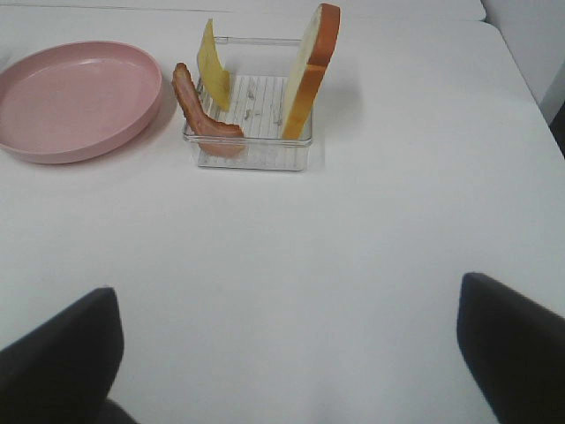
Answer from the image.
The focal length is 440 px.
Relative to the TCP, is the bread near [309, 71] off to the right?
[A] Yes
[B] No
-> A
Along the gripper frame's vertical axis, how far is the bread near [309, 71] from where the gripper points?
[A] up by 3.2 cm
[B] down by 3.2 cm
-> A
Estimate the distance between the camera and the bread near [309, 71].
[A] 336.4 cm
[B] 85.3 cm
[C] 169.4 cm
[D] 42.9 cm
-> D
